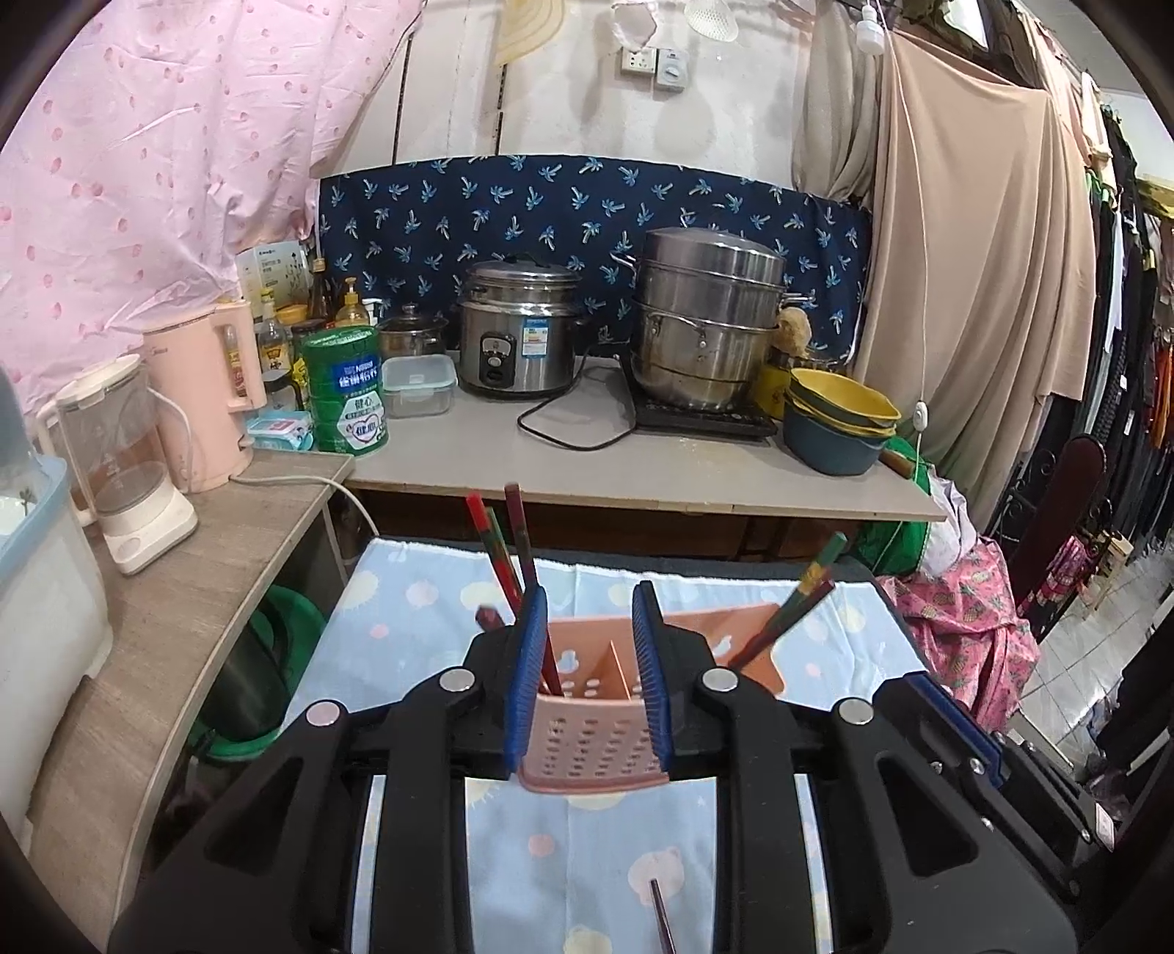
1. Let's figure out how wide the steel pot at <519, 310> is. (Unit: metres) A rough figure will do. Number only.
0.22
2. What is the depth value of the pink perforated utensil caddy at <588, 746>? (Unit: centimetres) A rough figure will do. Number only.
25
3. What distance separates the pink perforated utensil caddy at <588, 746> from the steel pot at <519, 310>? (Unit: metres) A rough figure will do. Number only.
0.72
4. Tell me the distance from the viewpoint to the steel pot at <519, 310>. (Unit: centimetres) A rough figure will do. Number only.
78
